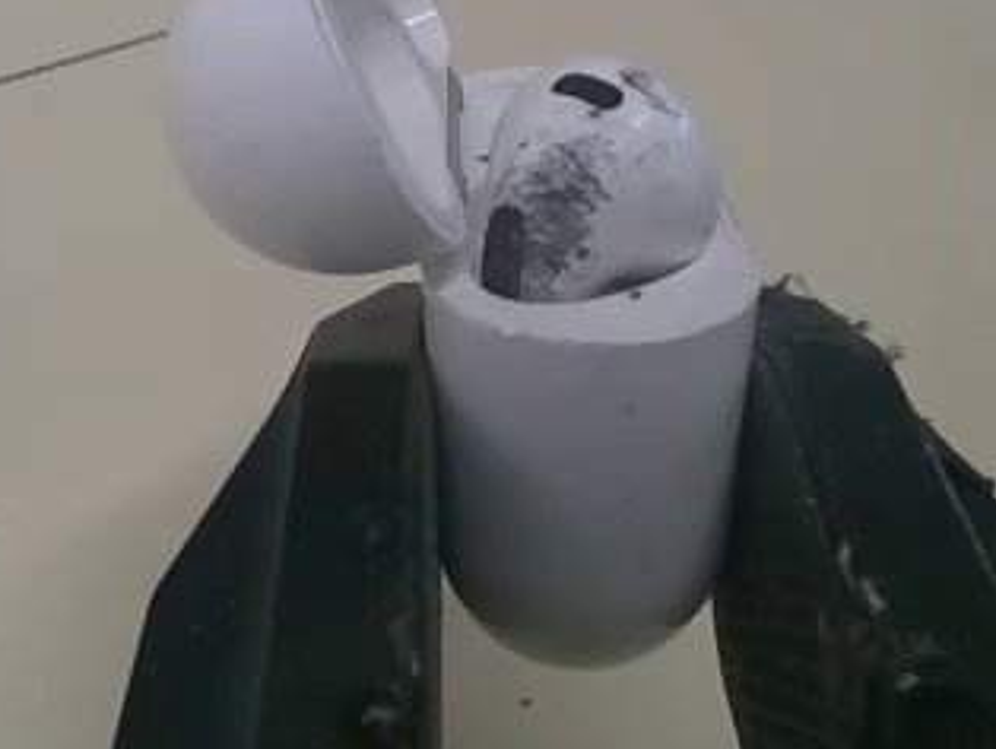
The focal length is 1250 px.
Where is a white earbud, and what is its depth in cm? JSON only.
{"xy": [601, 179], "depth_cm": 7.0}
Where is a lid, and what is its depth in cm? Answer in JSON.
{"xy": [312, 84], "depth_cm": 6.6}
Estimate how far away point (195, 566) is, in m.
0.07
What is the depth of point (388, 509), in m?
0.06
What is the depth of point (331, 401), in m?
0.07
